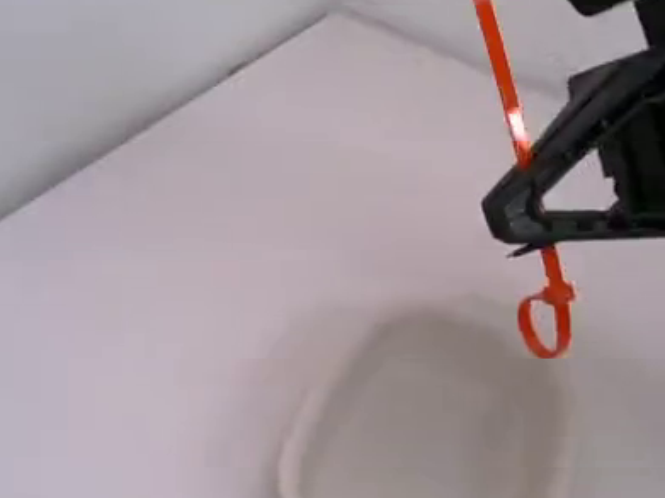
Estimate the real-world distance between point column 443, row 141 and point column 648, row 255. Tell me briefly. -> 239 mm or so.
Depth comparison between point column 648, row 255 and point column 31, row 153: which is farther? Tell me briefly. -> Point column 648, row 255 is the farther one.
Looking at this photo, what's the depth of point column 215, row 56? Tell me briefly. -> Around 703 mm.
is point column 380, row 381 more distant from the lens than point column 126, row 235
Yes or no? -> no
In this picture, how far from the camera is point column 143, row 133? Tell me briefly. -> Maybe 610 mm.
